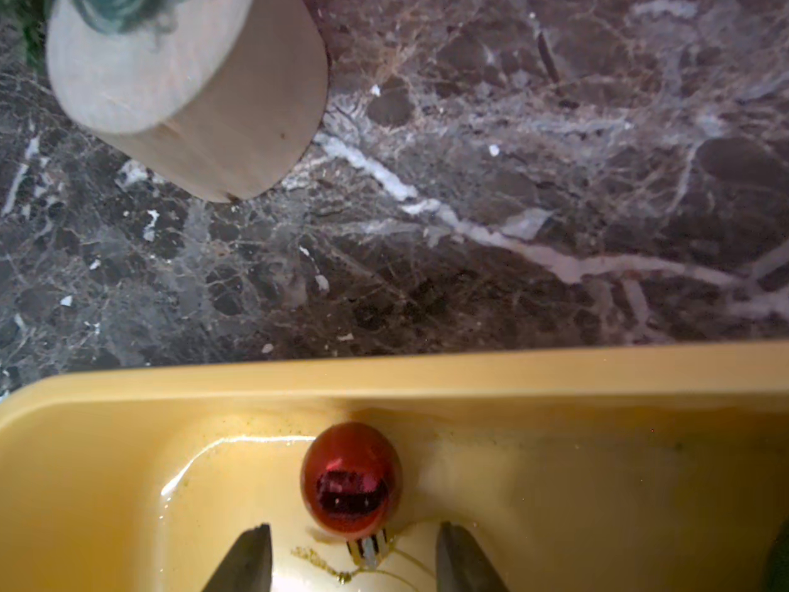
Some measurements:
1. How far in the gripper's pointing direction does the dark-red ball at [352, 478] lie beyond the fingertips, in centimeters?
Approx. 1.5 centimeters.
